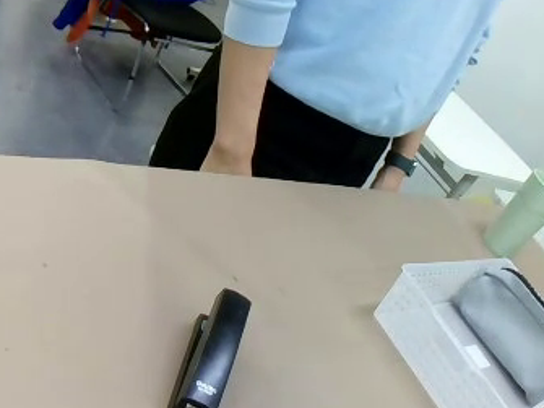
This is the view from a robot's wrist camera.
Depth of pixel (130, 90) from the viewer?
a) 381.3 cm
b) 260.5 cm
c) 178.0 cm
b

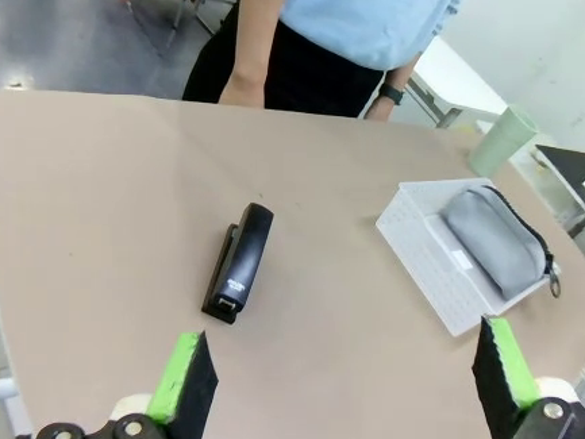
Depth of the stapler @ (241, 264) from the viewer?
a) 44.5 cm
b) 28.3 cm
a

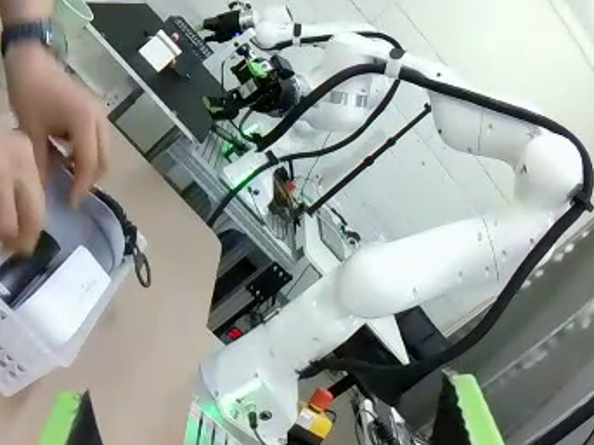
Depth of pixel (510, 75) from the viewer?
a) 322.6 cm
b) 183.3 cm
a

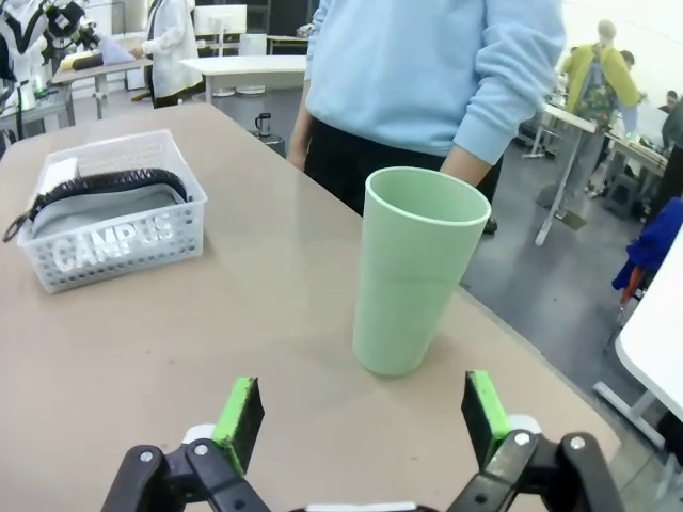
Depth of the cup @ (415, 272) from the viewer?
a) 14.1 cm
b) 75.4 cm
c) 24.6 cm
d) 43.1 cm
c

